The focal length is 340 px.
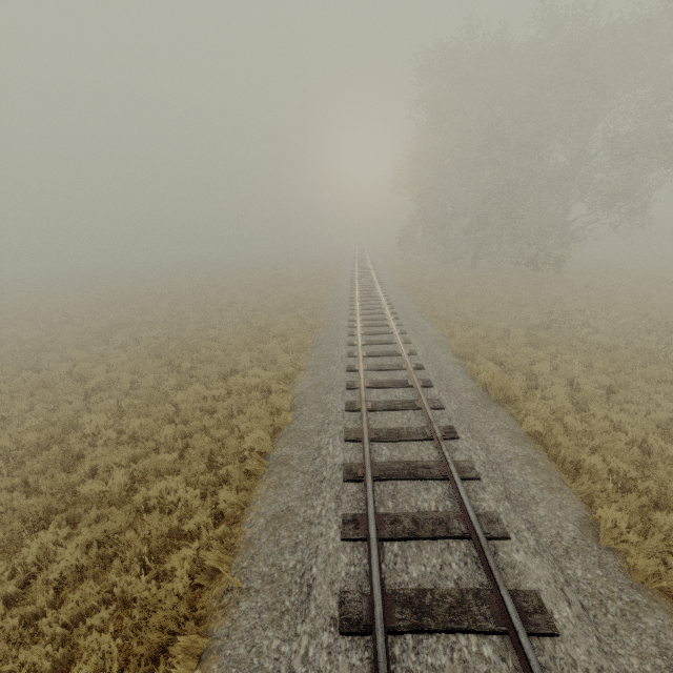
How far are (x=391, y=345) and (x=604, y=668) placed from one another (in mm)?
10004

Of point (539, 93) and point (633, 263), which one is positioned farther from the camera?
point (633, 263)

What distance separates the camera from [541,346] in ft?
42.2

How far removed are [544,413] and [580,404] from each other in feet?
5.95

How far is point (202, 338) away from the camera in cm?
1630

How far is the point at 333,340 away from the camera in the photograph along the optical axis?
14.5 m

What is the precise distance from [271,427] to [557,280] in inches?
991

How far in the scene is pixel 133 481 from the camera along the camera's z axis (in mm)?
7609

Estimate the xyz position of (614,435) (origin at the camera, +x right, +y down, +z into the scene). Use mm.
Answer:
(6477, 2314, 7836)

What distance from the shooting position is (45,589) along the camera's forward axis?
5082mm

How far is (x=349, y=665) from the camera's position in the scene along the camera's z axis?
3658 mm

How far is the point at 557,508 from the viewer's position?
5656 millimetres

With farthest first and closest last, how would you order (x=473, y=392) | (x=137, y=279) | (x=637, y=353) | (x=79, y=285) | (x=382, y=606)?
(x=137, y=279) → (x=79, y=285) → (x=637, y=353) → (x=473, y=392) → (x=382, y=606)

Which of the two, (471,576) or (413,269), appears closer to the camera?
(471,576)

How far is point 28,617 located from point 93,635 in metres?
1.37

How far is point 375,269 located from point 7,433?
96.0 ft

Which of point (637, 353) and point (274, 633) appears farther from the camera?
point (637, 353)

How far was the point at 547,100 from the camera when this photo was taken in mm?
20750

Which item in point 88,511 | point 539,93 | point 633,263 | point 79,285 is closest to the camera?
point 88,511

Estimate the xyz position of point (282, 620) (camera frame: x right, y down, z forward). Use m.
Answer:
(-0.68, 3.59, 4.25)

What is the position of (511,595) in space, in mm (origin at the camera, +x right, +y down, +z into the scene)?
(2179, 3226, 4188)
